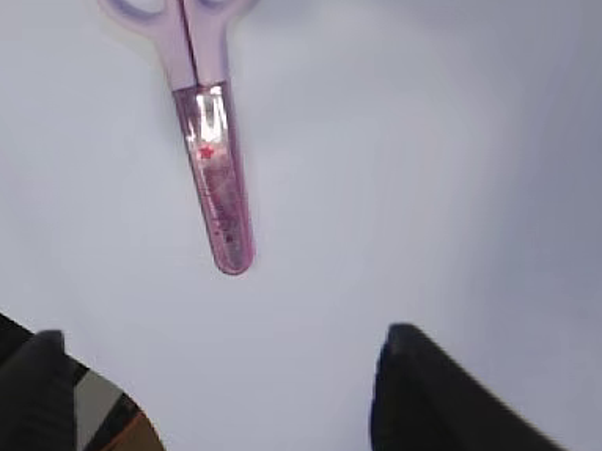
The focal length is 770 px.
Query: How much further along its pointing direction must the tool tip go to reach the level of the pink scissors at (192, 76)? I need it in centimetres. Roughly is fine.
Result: 15 cm from the fingertips.
